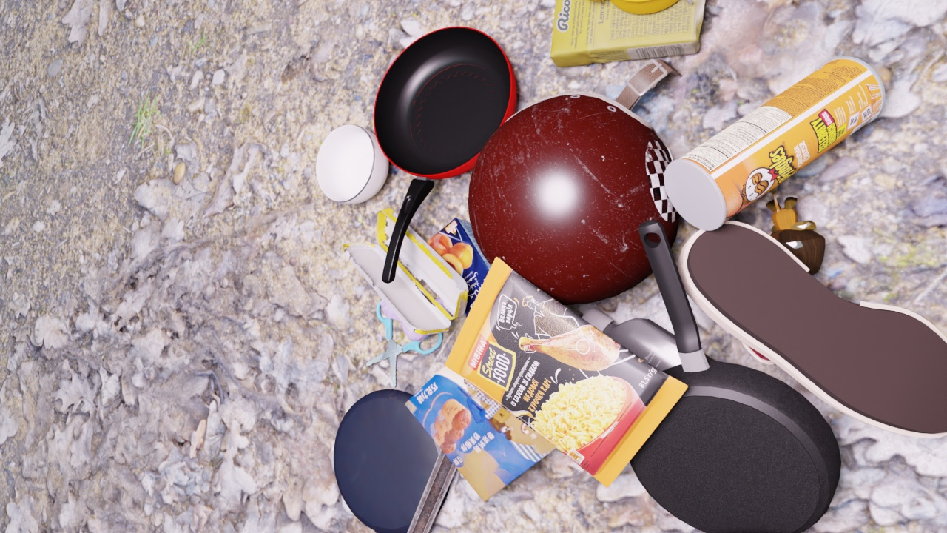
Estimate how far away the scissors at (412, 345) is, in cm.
96.1
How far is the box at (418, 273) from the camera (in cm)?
90.1
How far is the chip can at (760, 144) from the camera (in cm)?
65.8
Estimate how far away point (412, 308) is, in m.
0.910
